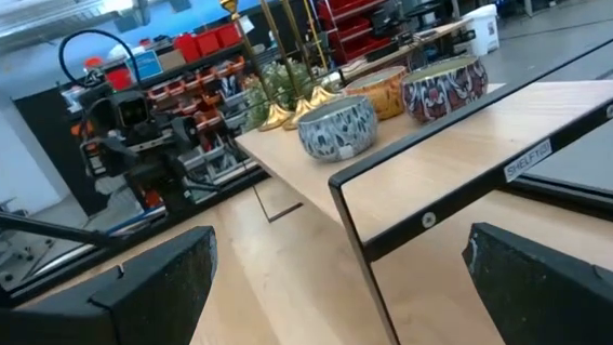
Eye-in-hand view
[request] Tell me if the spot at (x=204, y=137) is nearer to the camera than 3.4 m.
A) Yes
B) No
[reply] A
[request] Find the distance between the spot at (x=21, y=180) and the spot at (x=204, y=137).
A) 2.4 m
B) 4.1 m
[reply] B
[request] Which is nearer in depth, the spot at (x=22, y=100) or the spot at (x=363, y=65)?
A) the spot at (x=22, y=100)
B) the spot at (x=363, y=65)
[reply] B
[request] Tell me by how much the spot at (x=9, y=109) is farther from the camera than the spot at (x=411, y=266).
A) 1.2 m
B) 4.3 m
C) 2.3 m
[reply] B
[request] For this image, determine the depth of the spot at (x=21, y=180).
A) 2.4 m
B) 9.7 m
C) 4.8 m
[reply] C
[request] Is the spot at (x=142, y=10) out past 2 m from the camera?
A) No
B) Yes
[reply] B
